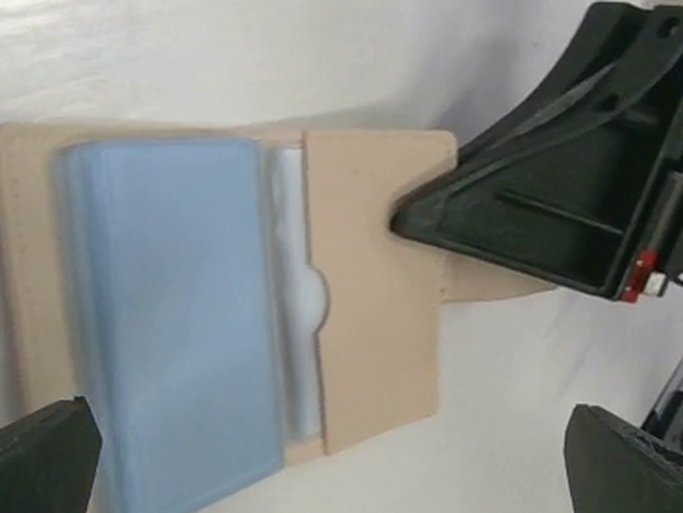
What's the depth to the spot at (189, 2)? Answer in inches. 8.9in
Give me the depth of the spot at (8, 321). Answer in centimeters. 18.3cm
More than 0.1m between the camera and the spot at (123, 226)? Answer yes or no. Yes
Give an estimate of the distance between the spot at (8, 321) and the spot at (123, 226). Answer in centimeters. 3.4cm
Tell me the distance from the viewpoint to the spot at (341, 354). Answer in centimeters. 26.0cm
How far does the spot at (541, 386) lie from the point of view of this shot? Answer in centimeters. 40.9cm
